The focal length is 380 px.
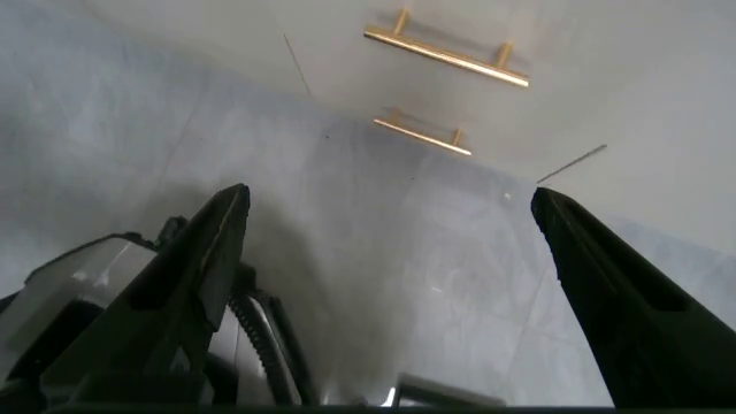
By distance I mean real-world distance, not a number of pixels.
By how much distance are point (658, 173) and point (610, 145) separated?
68mm

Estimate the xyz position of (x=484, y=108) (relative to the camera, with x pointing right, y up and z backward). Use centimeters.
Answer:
(12.5, 10.3, -39.2)

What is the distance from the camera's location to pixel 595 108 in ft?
1.056

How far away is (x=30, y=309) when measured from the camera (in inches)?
21.69

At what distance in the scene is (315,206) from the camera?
0.756 metres

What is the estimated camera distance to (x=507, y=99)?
1.180ft

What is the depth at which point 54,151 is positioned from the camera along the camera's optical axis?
2.680ft

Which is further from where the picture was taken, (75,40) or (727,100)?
(75,40)

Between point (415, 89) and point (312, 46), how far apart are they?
12.1 cm

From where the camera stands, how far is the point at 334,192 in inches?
29.90

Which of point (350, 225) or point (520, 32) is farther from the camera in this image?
point (350, 225)

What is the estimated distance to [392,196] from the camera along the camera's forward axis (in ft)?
2.468

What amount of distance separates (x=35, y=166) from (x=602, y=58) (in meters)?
1.042

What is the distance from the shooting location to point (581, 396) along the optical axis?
0.688 meters

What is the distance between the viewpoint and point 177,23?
479 millimetres

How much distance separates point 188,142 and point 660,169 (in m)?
0.802

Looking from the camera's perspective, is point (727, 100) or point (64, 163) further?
point (64, 163)

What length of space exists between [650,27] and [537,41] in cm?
6.7

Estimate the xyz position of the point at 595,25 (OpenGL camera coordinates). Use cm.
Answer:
(15.0, 11.8, -24.2)

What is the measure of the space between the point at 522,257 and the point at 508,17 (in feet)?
1.819

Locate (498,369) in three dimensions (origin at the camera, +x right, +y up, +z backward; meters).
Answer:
(0.249, -0.303, -0.700)
